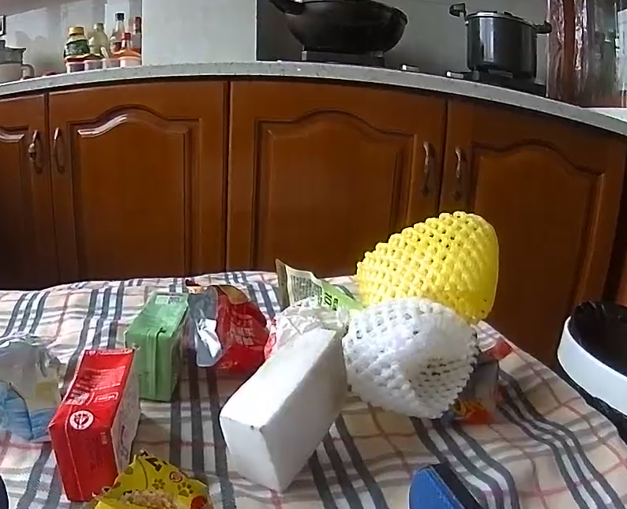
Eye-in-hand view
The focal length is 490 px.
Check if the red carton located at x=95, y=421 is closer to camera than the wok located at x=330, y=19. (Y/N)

Y.

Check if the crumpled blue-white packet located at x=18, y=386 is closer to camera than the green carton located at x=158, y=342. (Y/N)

Y.

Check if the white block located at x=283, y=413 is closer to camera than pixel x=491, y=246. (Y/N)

Y.

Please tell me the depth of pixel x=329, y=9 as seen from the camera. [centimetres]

Approximately 110.6 cm.

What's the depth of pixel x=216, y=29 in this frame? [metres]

Approximately 1.262 m.

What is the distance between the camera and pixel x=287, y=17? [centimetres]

Approximately 116.7 cm.

